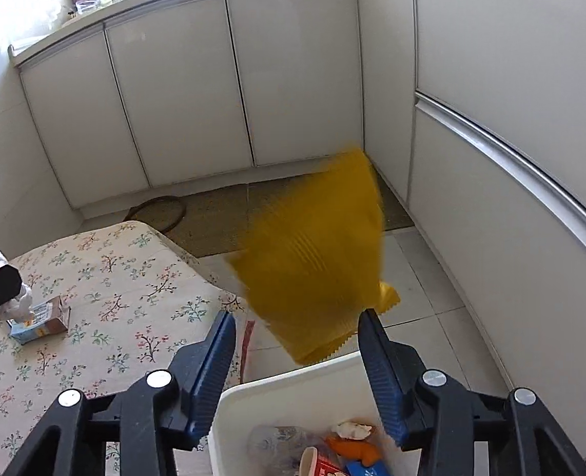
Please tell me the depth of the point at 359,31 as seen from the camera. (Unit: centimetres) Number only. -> 83.6
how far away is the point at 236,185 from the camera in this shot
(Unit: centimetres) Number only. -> 117.4
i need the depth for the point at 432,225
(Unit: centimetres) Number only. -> 67.7
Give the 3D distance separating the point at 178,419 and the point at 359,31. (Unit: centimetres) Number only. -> 107.1
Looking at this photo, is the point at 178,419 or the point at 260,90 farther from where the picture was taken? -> point at 260,90
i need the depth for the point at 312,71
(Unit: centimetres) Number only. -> 91.2
